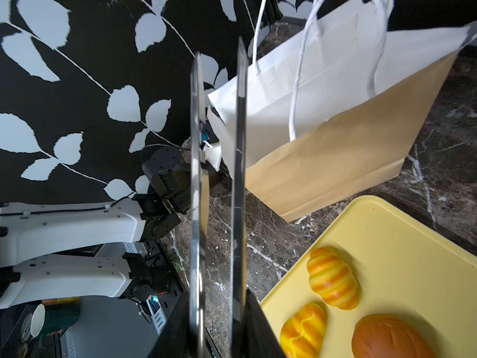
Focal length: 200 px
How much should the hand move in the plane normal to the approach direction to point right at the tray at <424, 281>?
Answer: right: 31.3 centimeters; down: 16.7 centimeters
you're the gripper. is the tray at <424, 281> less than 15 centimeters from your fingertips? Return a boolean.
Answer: false
